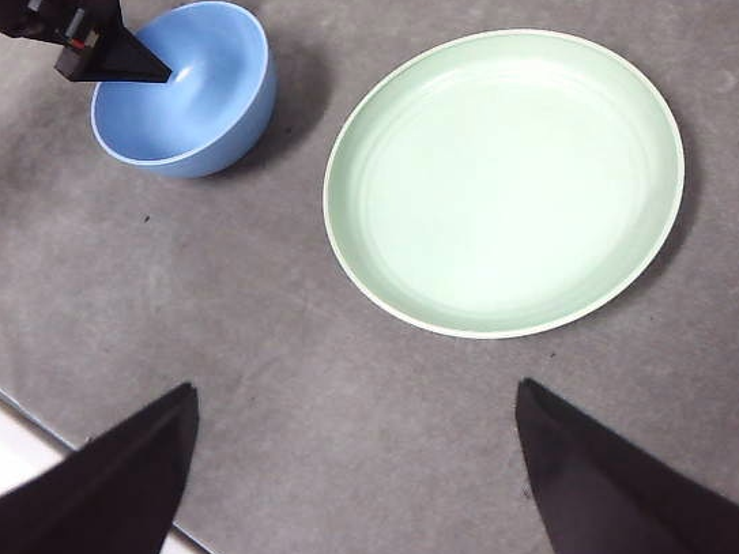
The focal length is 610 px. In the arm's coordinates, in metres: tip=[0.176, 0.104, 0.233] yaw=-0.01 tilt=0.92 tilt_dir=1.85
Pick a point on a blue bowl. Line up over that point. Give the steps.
Blue bowl: pixel (189, 125)
Spot straight below the gripper: (507, 514)
Error right in the image ≈ -0.202 m
Error up in the image ≈ 0.273 m
Image right, in the arm's axes = (cos(yaw), sin(yaw)) = (cos(-0.01), sin(-0.01)) = (1.000, -0.010)
Image up, in the arm's axes = (-sin(yaw), cos(yaw)) = (0.010, 1.000)
Move = error right · image right + error up · image up = -0.202 · (1.000, -0.010) + 0.273 · (0.010, 1.000) = (-0.199, 0.275) m
Target = tip + move = (0.176, 0.104) + (-0.199, 0.275) = (-0.023, 0.379) m
Length of the move = √((-0.199)² + 0.275²) = 0.339 m
Already lined up (within 0.02 m)? 0.339 ≥ 0.02, so no
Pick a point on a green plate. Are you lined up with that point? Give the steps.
Green plate: pixel (504, 180)
Spot straight below the gripper: (507, 514)
Error right in the image ≈ 0.020 m
Error up in the image ≈ 0.183 m
Image right, in the arm's axes = (cos(yaw), sin(yaw)) = (cos(-0.01), sin(-0.01)) = (1.000, -0.010)
Image up, in the arm's axes = (-sin(yaw), cos(yaw)) = (0.010, 1.000)
Move = error right · image right + error up · image up = 0.020 · (1.000, -0.010) + 0.183 · (0.010, 1.000) = (0.022, 0.183) m
Target = tip + move = (0.176, 0.104) + (0.022, 0.183) = (0.198, 0.287) m
Length of the move = √(0.022² + 0.183²) = 0.184 m
Lined up (within 0.02 m)? 0.184 ≥ 0.02, so no
